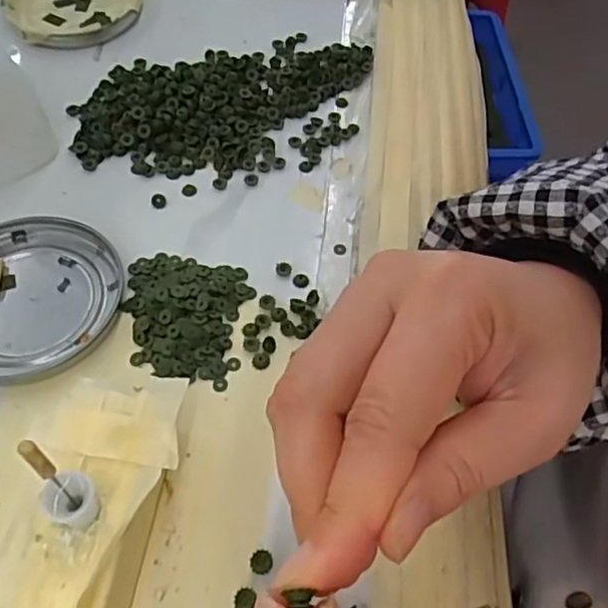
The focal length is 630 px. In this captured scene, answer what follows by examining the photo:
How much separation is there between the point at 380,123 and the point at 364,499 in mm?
241

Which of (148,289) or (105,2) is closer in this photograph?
(148,289)

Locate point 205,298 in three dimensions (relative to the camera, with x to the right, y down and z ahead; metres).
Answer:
(-0.042, -0.003, 0.278)

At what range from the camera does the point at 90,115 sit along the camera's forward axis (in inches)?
13.39

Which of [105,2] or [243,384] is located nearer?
[243,384]

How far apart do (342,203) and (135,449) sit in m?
0.160

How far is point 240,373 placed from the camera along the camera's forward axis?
0.267 m

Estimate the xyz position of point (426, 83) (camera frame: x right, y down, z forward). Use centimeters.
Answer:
(7.2, -12.9, 35.9)

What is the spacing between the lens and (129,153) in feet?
1.077

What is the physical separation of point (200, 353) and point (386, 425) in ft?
0.437

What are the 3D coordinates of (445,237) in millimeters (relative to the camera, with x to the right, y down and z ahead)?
(55, -26, 240)

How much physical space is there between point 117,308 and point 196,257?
0.042 m

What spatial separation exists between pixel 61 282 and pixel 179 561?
0.132m

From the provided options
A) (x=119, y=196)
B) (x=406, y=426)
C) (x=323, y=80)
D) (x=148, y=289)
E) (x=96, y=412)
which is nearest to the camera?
(x=406, y=426)

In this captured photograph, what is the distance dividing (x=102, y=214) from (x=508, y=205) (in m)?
0.190

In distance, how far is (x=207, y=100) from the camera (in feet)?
1.093

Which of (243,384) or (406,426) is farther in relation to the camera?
(243,384)

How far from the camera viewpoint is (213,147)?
0.328 meters

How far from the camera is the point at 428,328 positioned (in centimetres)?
15.5

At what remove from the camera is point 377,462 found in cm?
14.9

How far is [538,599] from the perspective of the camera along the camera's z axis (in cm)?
28.8

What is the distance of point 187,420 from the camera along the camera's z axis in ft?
0.840

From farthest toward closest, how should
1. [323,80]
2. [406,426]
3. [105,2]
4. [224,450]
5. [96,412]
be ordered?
[105,2], [323,80], [224,450], [96,412], [406,426]
